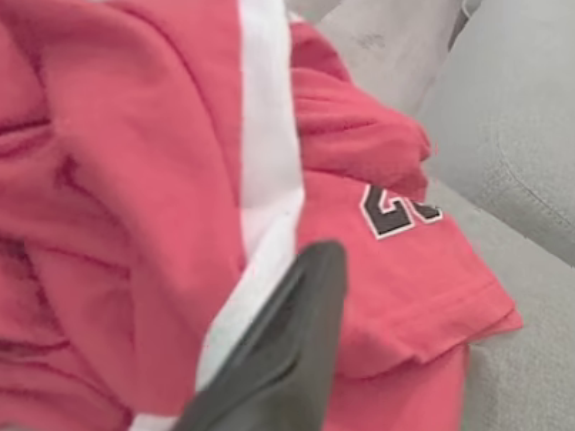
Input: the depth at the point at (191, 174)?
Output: 0.177 meters
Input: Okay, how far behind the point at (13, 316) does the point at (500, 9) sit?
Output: 0.984 meters
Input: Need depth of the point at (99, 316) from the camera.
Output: 0.185 meters
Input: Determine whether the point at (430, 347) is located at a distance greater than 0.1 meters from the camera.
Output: yep
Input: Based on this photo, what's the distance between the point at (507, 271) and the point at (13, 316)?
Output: 0.261 meters
